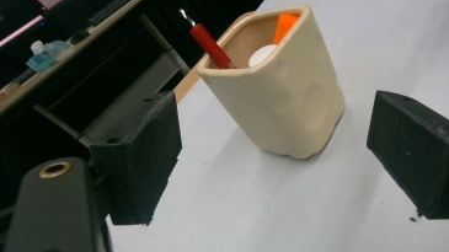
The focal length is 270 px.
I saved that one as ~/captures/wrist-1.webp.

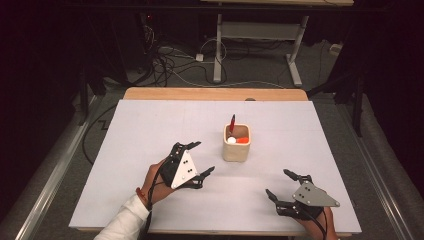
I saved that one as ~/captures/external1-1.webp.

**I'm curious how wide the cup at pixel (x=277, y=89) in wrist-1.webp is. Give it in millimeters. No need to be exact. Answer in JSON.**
{"estimate_mm": 96}

